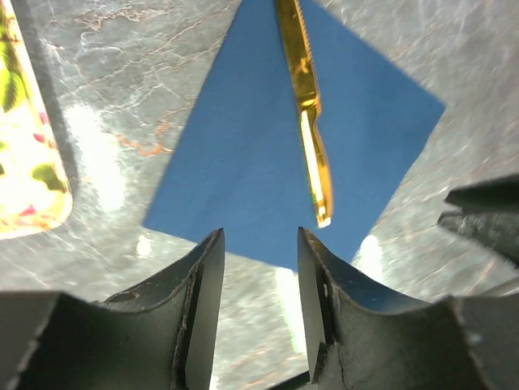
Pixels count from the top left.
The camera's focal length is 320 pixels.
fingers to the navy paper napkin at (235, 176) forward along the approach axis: 9.1 cm
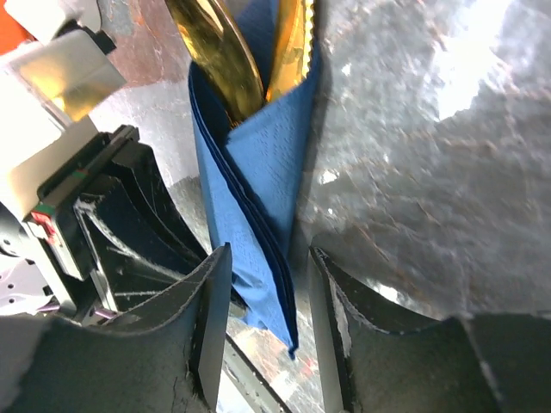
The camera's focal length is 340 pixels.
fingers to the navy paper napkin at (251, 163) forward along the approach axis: 2.1 cm
